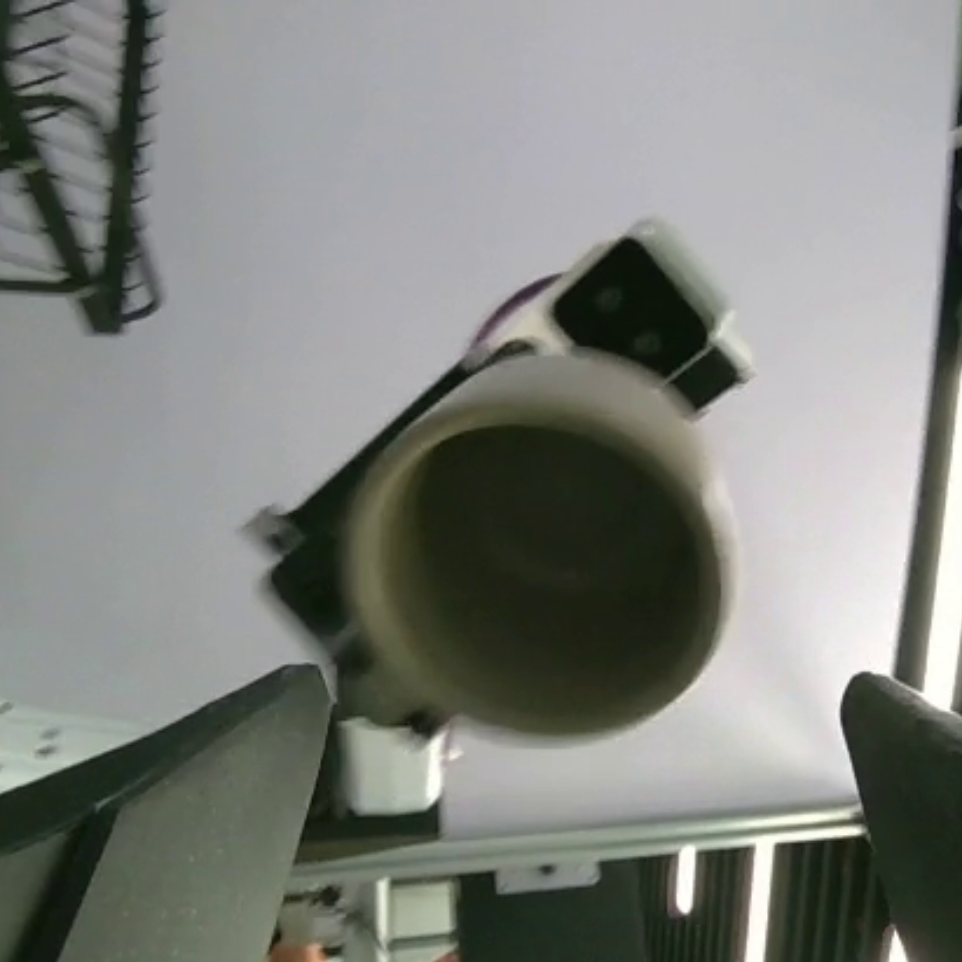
The gripper tips — how far from the dish rack at <45, 115>?
Answer: 41.1cm
